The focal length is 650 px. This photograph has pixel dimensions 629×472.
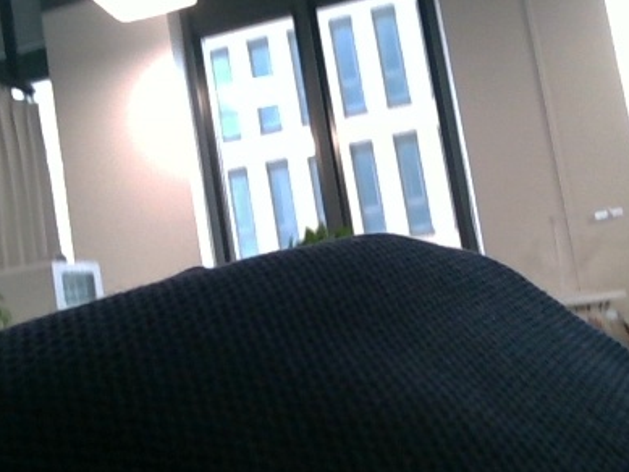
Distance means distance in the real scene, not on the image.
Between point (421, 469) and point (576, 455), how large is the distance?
19 mm

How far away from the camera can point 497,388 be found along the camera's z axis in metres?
0.078

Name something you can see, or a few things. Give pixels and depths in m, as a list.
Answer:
- clothes (269, 456): 0.068 m

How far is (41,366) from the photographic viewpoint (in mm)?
74

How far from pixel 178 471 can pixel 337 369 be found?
0.069 feet

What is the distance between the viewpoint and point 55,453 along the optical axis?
2.69 inches

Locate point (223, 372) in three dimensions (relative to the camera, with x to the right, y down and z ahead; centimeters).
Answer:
(-1.0, 1.6, 7.4)

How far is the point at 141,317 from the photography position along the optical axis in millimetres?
78

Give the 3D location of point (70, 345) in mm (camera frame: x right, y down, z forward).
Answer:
(-29, 13, 76)

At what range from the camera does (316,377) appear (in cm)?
7.5

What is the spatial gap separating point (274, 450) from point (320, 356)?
1.3cm

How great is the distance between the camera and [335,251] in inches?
3.35

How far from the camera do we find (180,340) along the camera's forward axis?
76 millimetres

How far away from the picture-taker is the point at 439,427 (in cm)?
7.1
